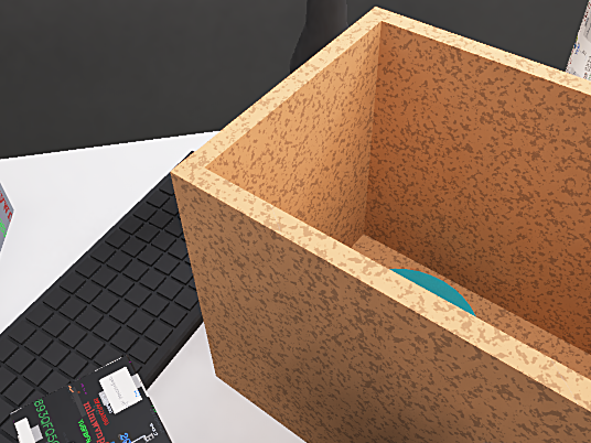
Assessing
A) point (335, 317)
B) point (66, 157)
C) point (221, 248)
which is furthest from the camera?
point (66, 157)

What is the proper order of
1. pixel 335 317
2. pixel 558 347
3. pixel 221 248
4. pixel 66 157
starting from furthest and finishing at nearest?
1. pixel 66 157
2. pixel 558 347
3. pixel 221 248
4. pixel 335 317

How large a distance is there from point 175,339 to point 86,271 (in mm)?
108

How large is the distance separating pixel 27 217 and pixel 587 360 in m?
0.51

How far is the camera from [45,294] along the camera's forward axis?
549mm

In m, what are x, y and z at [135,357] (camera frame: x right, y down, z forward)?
(-0.124, 0.105, 0.505)

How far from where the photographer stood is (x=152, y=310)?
21.00 inches

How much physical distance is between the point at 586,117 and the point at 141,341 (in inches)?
13.82

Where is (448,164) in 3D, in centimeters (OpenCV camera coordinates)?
(11.1, -4.1, 48.4)

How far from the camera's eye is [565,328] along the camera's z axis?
1.690 ft

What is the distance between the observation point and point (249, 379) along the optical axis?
1.537 feet

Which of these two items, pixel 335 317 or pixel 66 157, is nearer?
pixel 335 317

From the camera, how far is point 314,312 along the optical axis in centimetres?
34.4

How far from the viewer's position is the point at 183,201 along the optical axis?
14.16 inches

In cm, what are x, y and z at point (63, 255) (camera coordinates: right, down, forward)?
(-21.2, 3.1, 59.6)

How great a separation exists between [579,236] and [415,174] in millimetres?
125

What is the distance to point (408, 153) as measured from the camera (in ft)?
1.65

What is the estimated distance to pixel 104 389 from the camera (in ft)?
1.06

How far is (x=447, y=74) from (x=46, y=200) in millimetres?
410

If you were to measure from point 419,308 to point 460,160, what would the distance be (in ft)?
0.70

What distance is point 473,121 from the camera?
0.45 meters
